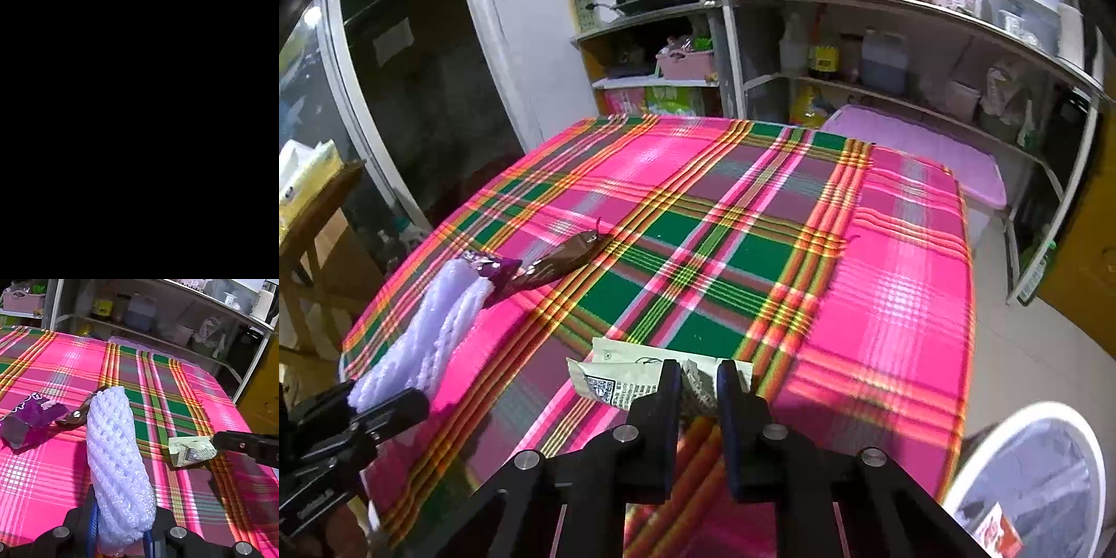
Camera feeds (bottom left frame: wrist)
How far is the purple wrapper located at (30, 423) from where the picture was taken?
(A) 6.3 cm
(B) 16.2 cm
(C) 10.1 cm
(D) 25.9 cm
(B) 16.2 cm
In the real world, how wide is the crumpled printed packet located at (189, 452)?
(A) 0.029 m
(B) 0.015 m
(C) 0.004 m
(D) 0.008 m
(A) 0.029 m
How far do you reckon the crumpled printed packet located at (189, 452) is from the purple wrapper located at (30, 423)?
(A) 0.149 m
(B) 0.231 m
(A) 0.149 m
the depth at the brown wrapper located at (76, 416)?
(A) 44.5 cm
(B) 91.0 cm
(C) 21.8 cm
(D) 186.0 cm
(C) 21.8 cm
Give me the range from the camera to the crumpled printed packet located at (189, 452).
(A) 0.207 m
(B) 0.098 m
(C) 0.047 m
(A) 0.207 m
